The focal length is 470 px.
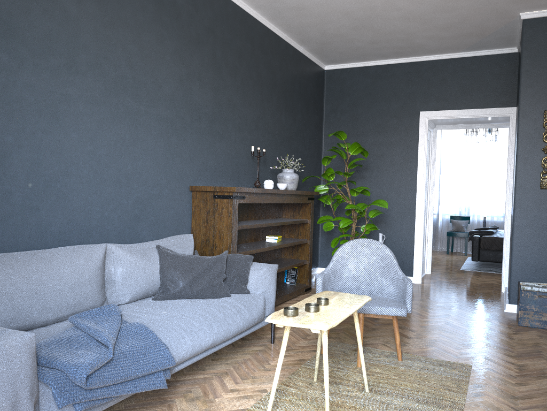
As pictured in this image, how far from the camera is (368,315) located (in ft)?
10.8

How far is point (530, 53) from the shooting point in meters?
4.72

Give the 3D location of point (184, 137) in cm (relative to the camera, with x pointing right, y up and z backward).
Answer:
(-74, 62, -393)

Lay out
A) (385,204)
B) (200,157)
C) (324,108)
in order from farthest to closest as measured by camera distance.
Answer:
(324,108) > (385,204) > (200,157)

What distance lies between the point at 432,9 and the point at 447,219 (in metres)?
6.57

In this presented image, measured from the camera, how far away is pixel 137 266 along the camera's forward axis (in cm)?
293

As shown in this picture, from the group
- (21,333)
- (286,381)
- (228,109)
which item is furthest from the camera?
(228,109)

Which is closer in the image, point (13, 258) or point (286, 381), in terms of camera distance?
point (13, 258)

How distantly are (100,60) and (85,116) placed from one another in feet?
1.29

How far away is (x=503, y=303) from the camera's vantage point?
5.25 meters

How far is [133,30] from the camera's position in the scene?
335 cm

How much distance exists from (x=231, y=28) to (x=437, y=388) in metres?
3.56

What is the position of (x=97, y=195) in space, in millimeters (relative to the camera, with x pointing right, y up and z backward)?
(-1158, 115, -3116)

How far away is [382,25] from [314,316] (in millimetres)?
4005

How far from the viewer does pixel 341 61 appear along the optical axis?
21.7 feet

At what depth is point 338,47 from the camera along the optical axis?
19.7ft

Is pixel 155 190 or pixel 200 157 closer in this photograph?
pixel 155 190

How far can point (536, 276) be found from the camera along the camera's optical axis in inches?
187

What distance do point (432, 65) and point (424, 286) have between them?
9.47ft

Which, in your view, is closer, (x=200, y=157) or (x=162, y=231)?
(x=162, y=231)

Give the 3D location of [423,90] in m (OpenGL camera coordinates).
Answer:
(1.99, 1.62, -6.26)

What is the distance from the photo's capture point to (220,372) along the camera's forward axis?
2956mm

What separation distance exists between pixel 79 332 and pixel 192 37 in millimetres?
2723
